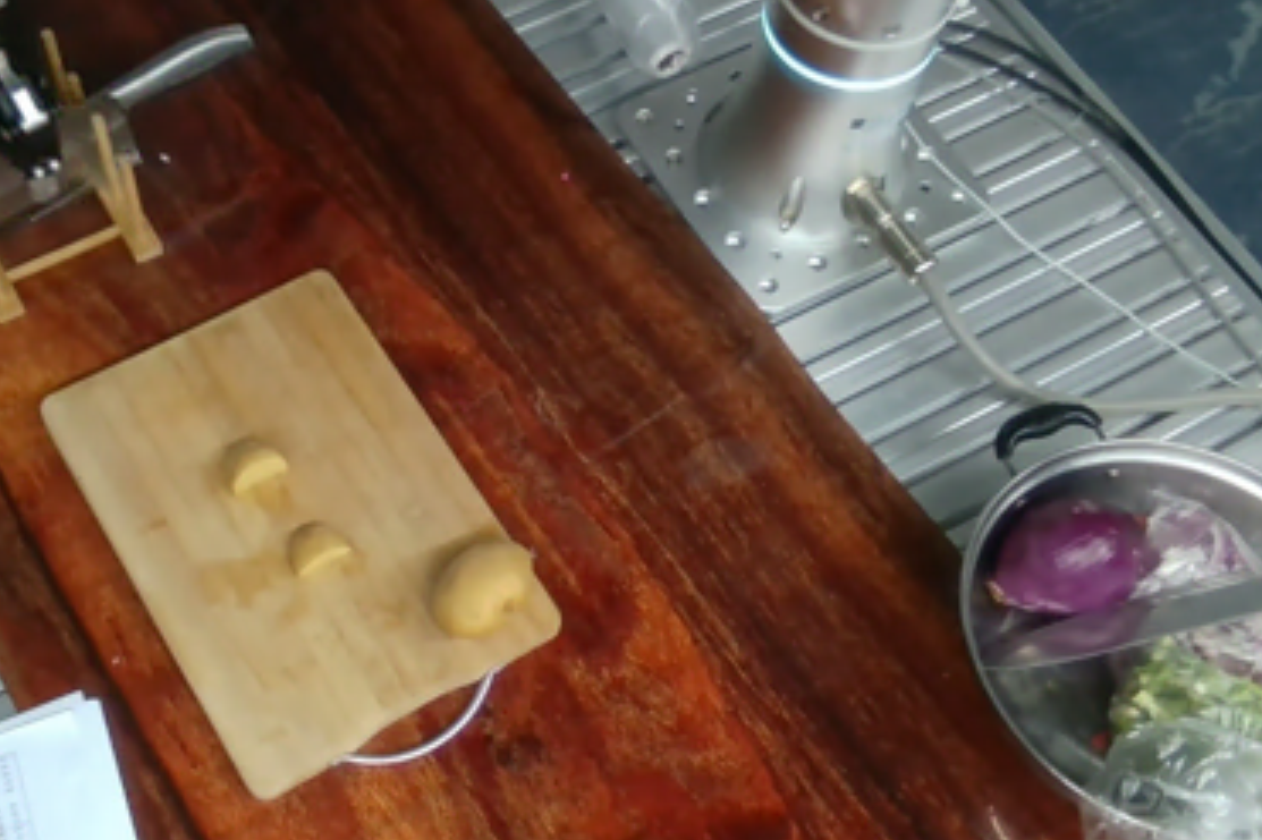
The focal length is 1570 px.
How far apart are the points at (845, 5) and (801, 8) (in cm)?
3.7
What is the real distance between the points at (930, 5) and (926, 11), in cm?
0.6
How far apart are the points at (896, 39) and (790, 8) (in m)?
0.073
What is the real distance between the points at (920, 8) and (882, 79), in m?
0.067
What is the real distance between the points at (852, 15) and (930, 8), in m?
0.051
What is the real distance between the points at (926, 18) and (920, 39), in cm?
2.2
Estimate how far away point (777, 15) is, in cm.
107.9
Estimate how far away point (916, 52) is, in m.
1.067
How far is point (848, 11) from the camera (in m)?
1.023
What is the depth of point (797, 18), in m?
1.057
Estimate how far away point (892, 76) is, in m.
1.076
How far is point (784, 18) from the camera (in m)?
1.072
